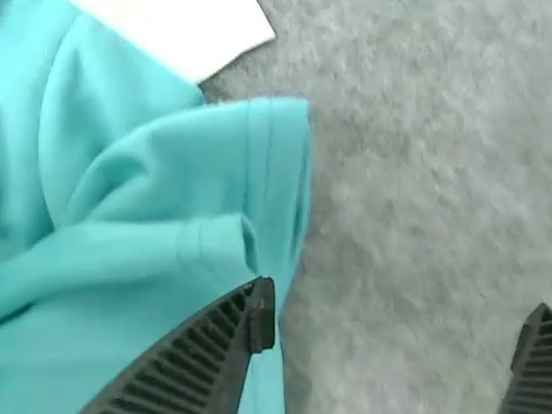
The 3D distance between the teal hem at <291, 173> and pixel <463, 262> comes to 3 inches.
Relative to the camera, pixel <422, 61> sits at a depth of 7 inches.
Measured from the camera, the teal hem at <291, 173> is 7 inches away.
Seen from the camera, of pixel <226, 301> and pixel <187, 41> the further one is pixel <187, 41>.
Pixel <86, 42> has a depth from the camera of 7 inches.
